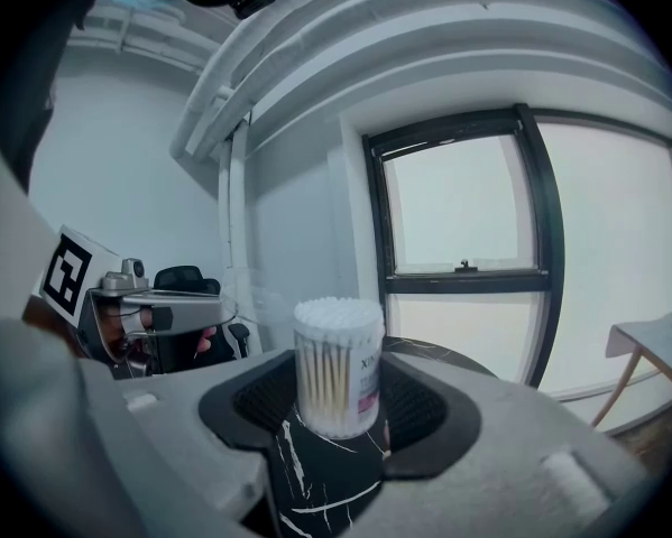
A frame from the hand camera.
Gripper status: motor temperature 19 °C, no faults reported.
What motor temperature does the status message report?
The status message reports a motor temperature of 19 °C.

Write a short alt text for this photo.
A wide-angle view from a gripper holding a clear container of cotton swabs in a white room with a large window.

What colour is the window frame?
The window frame is black.

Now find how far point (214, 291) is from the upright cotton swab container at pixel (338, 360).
Approximately 127.1 cm.

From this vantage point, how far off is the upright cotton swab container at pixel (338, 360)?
Approximately 8.3 cm.

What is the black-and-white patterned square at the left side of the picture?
It is a printed square marker, like the tags used for camera tracking.

